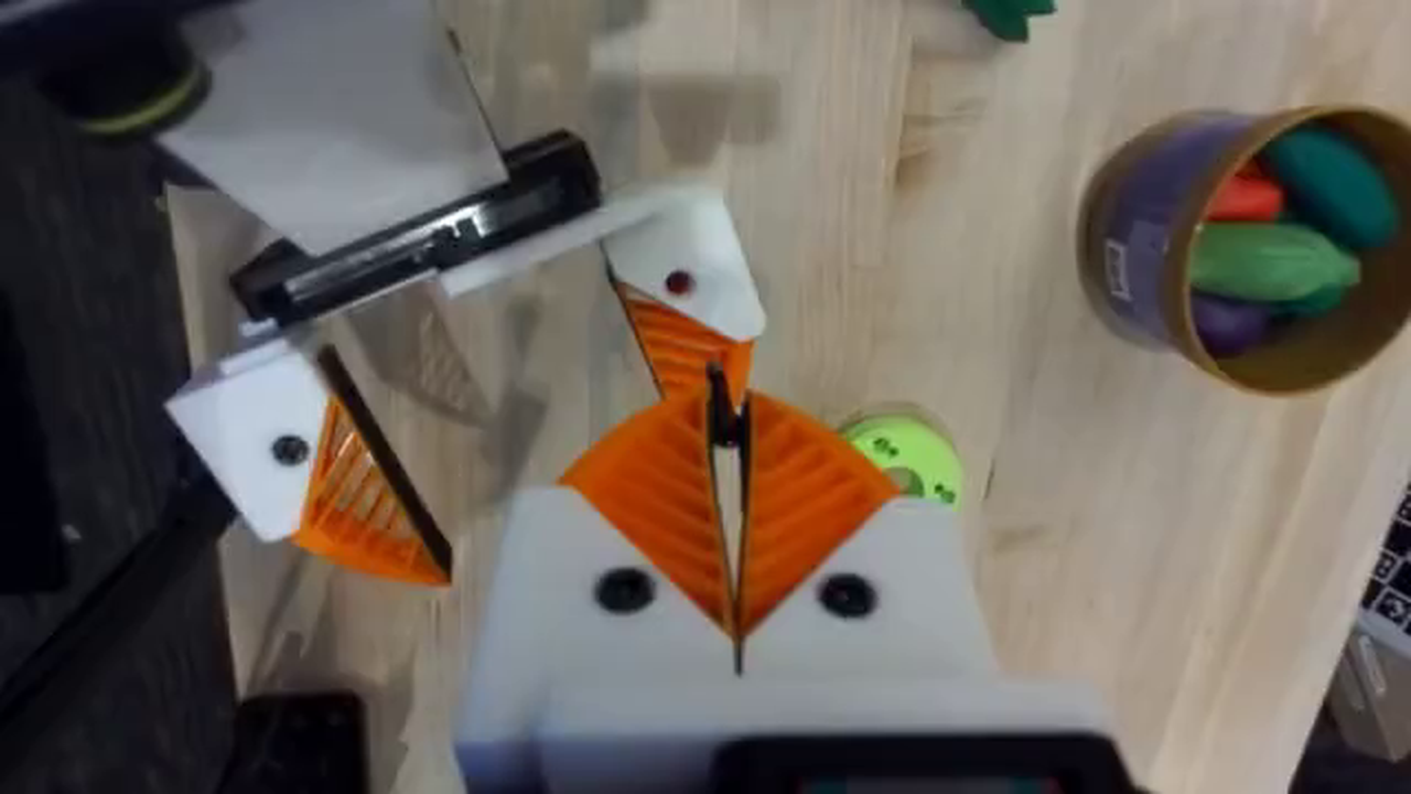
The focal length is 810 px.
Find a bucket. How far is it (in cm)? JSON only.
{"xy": [1158, 179], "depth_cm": 40.6}
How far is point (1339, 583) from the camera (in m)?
0.59
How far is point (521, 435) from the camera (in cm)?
44.8
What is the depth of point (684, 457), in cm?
17.4
